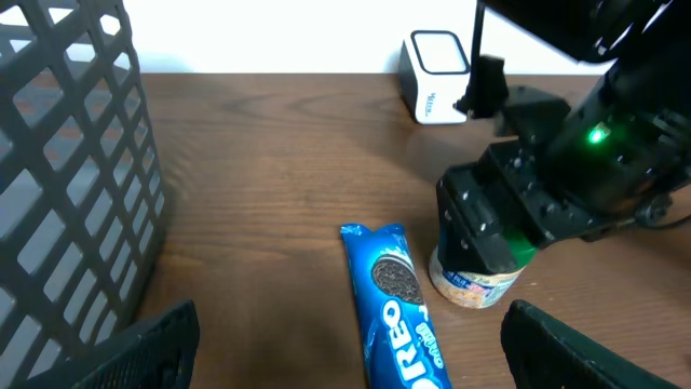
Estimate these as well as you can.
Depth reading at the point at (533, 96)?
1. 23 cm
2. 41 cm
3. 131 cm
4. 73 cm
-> 1
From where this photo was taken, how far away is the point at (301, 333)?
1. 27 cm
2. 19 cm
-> 1
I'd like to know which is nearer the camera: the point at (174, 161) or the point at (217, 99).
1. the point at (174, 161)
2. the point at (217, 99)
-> 1
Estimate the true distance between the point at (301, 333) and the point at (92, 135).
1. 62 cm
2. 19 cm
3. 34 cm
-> 2
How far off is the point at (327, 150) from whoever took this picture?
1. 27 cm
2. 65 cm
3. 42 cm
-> 3
